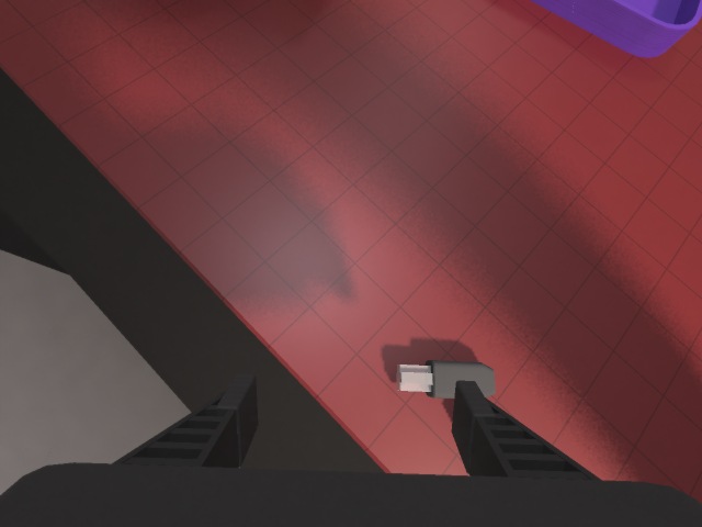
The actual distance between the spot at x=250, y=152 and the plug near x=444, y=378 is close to 15.7cm.
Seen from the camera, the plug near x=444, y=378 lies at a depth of 15.8cm.
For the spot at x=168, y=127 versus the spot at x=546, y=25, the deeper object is the spot at x=546, y=25.
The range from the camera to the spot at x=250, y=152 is 19.4cm.
